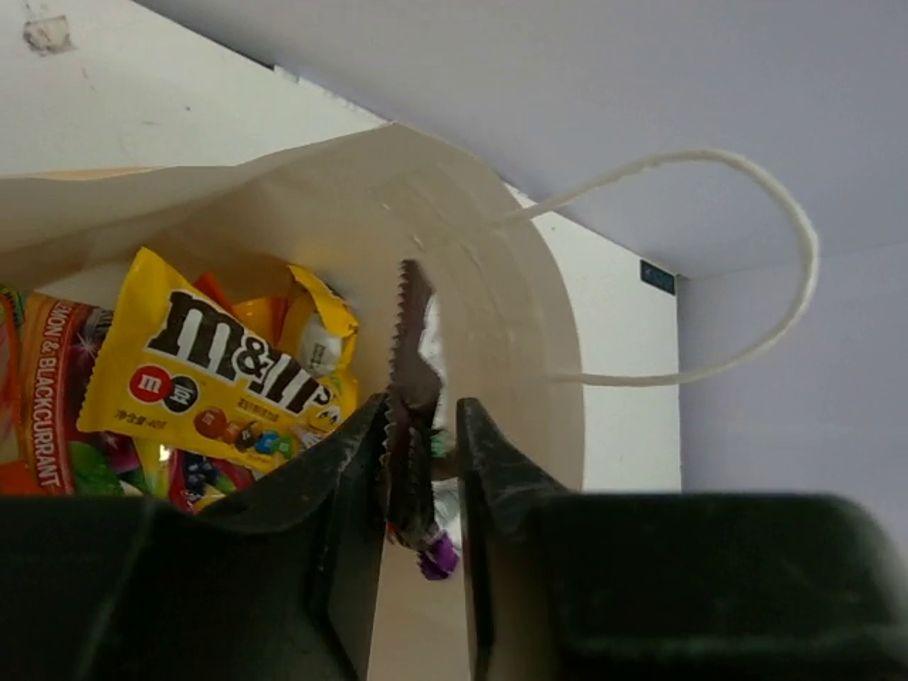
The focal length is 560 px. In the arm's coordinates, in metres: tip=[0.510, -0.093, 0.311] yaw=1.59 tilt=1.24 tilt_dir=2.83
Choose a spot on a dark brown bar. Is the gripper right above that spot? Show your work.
Dark brown bar: at (412, 362)
Going straight down, the gripper lands at: (262, 427)
Error right in the image: about -0.013 m (measured parallel to the ground, though from here the point appears right of the landing spot)
Error up in the image: about 0.009 m
Image right, in the arm's axes = (cos(yaw), sin(yaw)) = (cos(1.59), sin(1.59)) = (-0.019, 1.000)
Image up, in the arm's axes = (-sin(yaw), cos(yaw)) = (-1.000, -0.019)
Move = error right * image right + error up * image up = -0.013 * (-0.019, 1.000) + 0.009 * (-1.000, -0.019) = (-0.009, -0.013) m
Goal = tip + move = (0.510, -0.093) + (-0.009, -0.013) = (0.501, -0.106) m
Length of the move = sqrt((-0.009)^2 + (-0.013)^2) = 0.016 m
Lined up (within 0.02 m)? 0.016 < 0.02, so yes
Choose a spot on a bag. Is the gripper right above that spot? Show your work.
Bag: at (488, 275)
Going straight down, the gripper lands at: (262, 427)
Error right in the image: about 0.068 m
Error up in the image: about 0.064 m
Image right, in the arm's axes = (cos(yaw), sin(yaw)) = (cos(1.59), sin(1.59)) = (-0.019, 1.000)
Image up, in the arm's axes = (-sin(yaw), cos(yaw)) = (-1.000, -0.019)
Move = error right * image right + error up * image up = 0.068 * (-0.019, 1.000) + 0.064 * (-1.000, -0.019) = (-0.065, 0.067) m
Goal = tip + move = (0.510, -0.093) + (-0.065, 0.067) = (0.445, -0.026) m
Length of the move = sqrt((-0.065)^2 + 0.067^2) = 0.093 m
Lined up (within 0.02 m)? 0.093 >= 0.02, so no
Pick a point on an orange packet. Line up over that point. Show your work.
Orange packet: at (41, 412)
Going straight down, the gripper lands at: (262, 427)
Error right in the image: about -0.072 m
Error up in the image: about 0.001 m
Image right, in the arm's axes = (cos(yaw), sin(yaw)) = (cos(1.59), sin(1.59)) = (-0.019, 1.000)
Image up, in the arm's axes = (-sin(yaw), cos(yaw)) = (-1.000, -0.019)
Move = error right * image right + error up * image up = -0.072 * (-0.019, 1.000) + 0.001 * (-1.000, -0.019) = (0.000, -0.072) m
Goal = tip + move = (0.510, -0.093) + (0.000, -0.072) = (0.510, -0.165) m
Length of the move = sqrt(0.000^2 + (-0.072)^2) = 0.072 m
Lined up before the move (within 0.02 m)? 0.072 >= 0.02, so no
